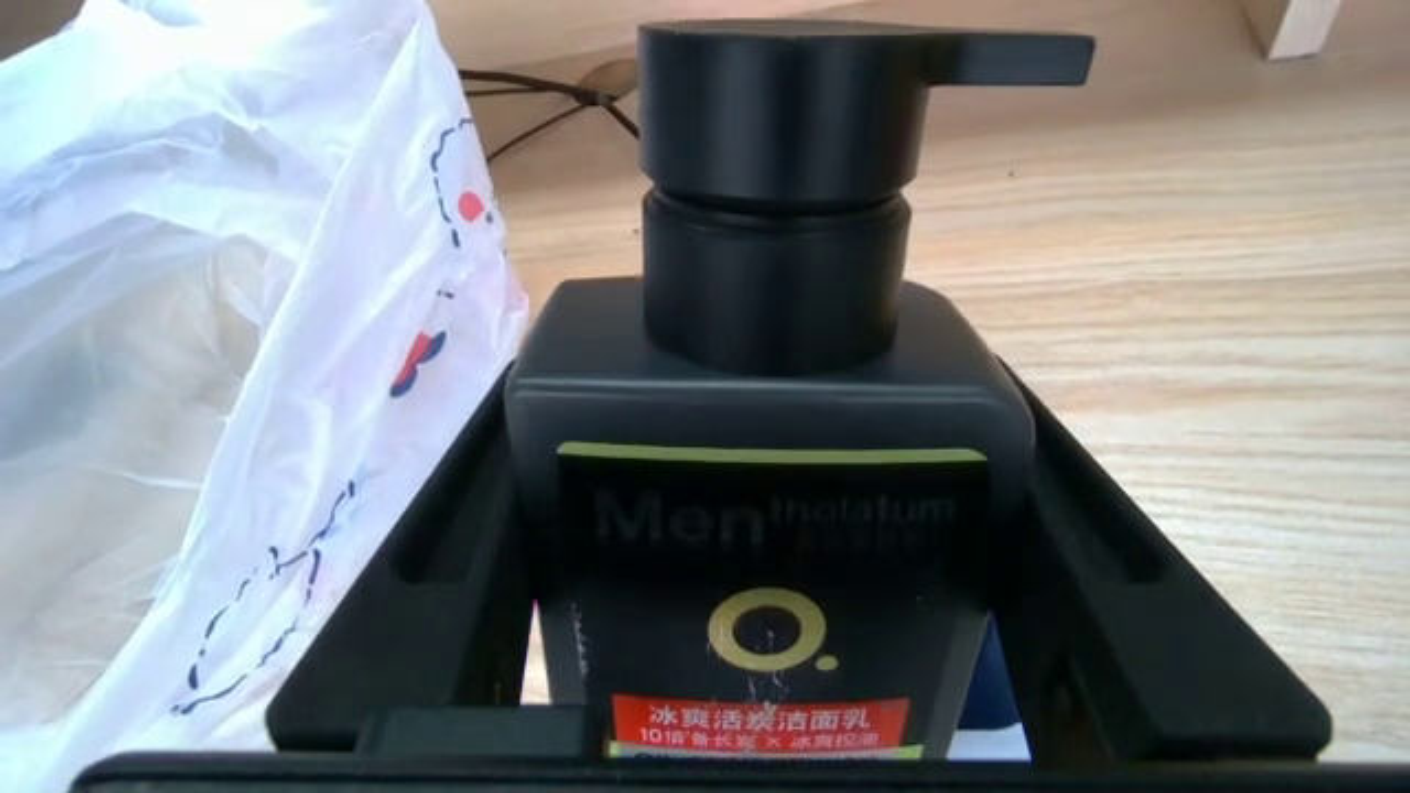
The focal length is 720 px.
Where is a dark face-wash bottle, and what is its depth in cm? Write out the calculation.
Position in the image: (772, 421)
Opposite edges: (524, 346), (1032, 423)
Size in the image = √((1032 - 524)² + (423 - 346)²) = 514 px
Real size ≈ 6.2 cm
Depth = focal length × real size / size in the image = 720 × 6.2 / 514 = 8.7 cm
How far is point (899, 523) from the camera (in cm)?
8.5
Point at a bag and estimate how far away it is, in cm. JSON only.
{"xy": [252, 441], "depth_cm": 20.3}
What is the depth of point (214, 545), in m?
0.195
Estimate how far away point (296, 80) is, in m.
0.270
